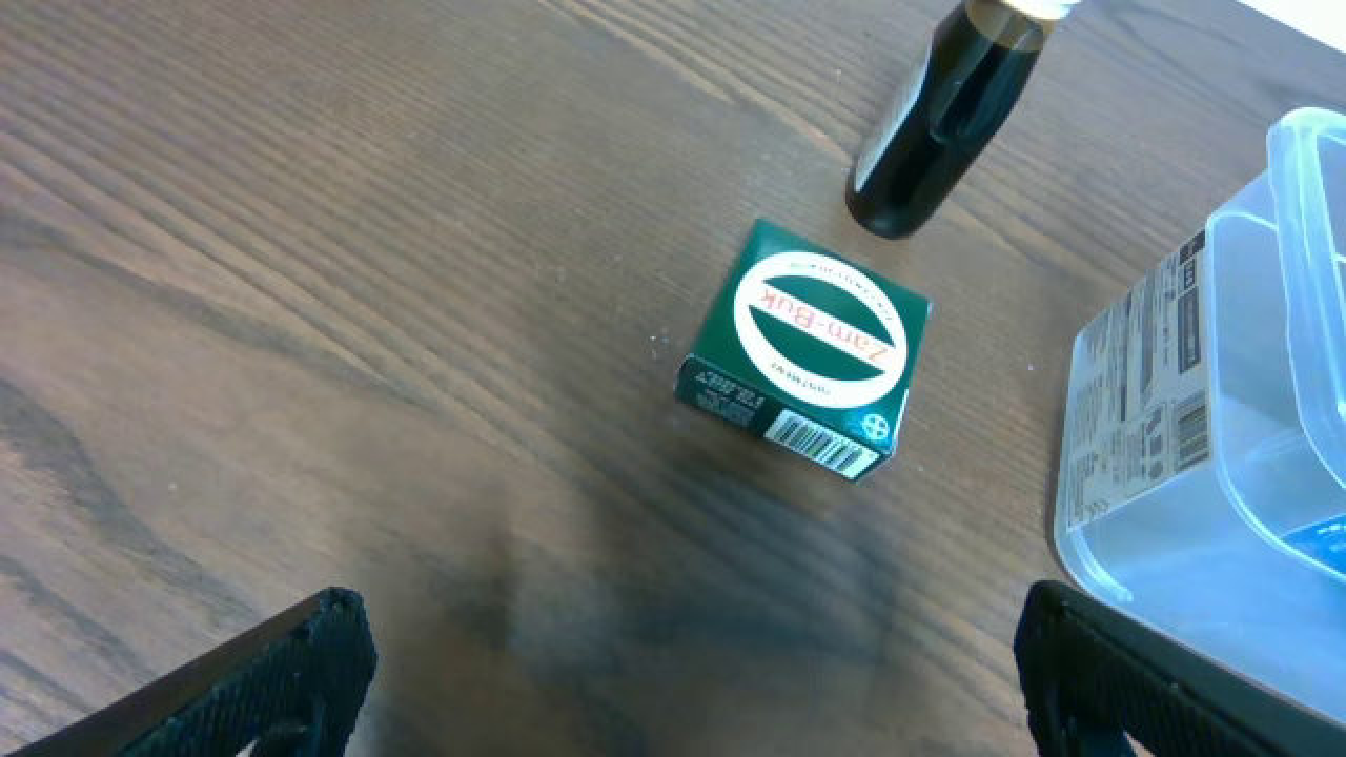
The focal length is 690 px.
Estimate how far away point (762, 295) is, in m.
0.208
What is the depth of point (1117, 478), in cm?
18.1
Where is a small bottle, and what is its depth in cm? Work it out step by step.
Position in the image: (941, 123)
Opposite edges: (911, 77), (997, 130)
Span in pixels = sqrt((997 - 911)**2 + (130 - 77)**2) = 101 px
Actual span ~ 3.3 cm
Depth = focal length * actual span / span in pixels = 690 * 3.3 / 101 = 22.5 cm
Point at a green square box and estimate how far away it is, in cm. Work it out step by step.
Position in the image: (796, 369)
Opposite edges: (712, 305), (906, 396)
Span in pixels = sqrt((906 - 712)**2 + (396 - 305)**2) = 214 px
Actual span ~ 6.3 cm
Depth = focal length * actual span / span in pixels = 690 * 6.3 / 214 = 20.3 cm
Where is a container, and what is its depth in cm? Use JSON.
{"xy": [1199, 528], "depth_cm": 16.3}
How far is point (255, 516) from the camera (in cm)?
17.1
